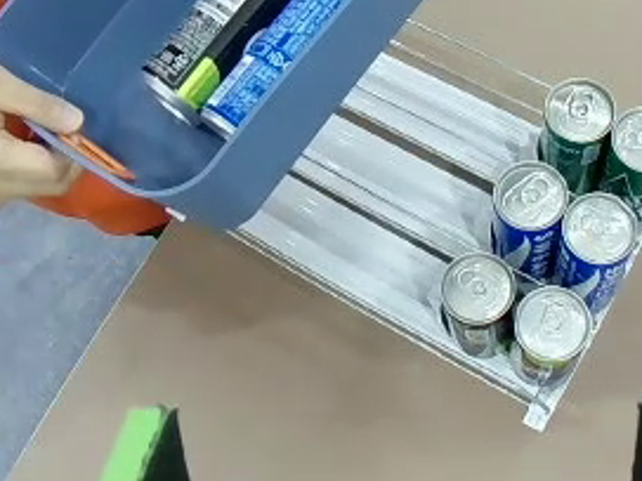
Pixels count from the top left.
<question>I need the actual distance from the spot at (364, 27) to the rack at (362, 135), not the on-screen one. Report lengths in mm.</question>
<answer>About 274 millimeters.</answer>
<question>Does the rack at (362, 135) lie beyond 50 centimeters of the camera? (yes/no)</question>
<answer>yes</answer>
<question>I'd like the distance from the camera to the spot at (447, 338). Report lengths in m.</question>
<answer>It's 0.676 meters away.</answer>
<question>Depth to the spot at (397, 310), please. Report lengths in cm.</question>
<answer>Roughly 69.5 centimeters.</answer>
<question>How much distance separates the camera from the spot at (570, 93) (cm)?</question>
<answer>58.2 centimeters from the camera.</answer>
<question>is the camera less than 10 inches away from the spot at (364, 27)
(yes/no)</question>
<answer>no</answer>
